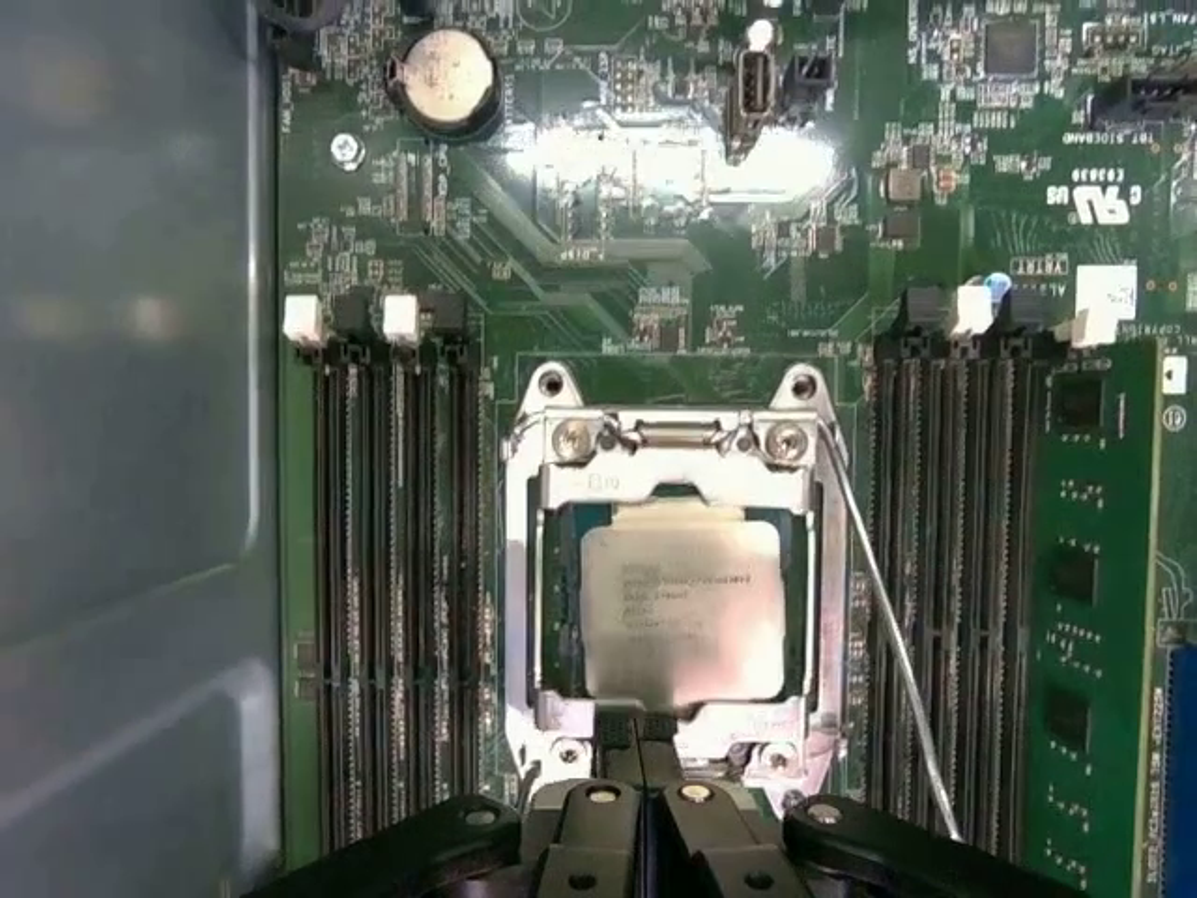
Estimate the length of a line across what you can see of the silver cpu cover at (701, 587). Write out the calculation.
Actual size: about 7.6 cm
Endpoints: (504, 586), (847, 588)
Size in pixels = sqrt((847 - 504)^2 + (588 - 586)^2) = 343 px
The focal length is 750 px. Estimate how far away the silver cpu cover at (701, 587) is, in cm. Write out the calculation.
Distance = focal length * actual size / size in pixels = 750 * 7.6 / 343 = 16.6 cm
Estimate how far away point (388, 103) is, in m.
0.166
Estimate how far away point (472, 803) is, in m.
0.109
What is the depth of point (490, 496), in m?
0.166
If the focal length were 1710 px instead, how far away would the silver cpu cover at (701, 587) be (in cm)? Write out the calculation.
Distance = focal length * actual size / size in pixels = 1710 * 7.6 / 343 = 37.9 cm
